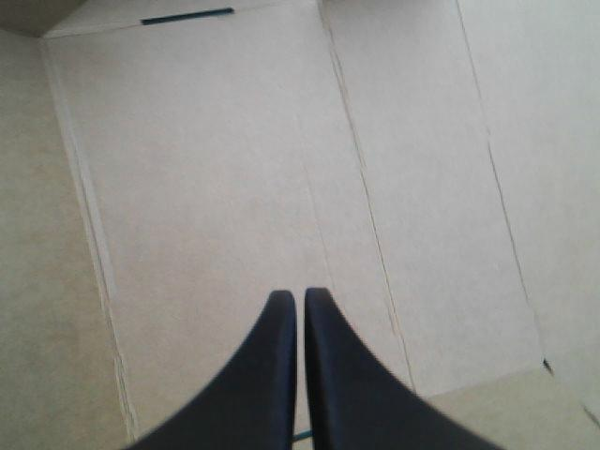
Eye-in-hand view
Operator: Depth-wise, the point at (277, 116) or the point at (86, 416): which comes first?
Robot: the point at (86, 416)
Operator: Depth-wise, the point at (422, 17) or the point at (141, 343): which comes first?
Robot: the point at (141, 343)
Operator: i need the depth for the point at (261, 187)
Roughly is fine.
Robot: approx. 31 centimetres
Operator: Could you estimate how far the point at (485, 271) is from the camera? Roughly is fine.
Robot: approx. 33 centimetres
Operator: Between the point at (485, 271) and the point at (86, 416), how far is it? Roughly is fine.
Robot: approx. 27 centimetres
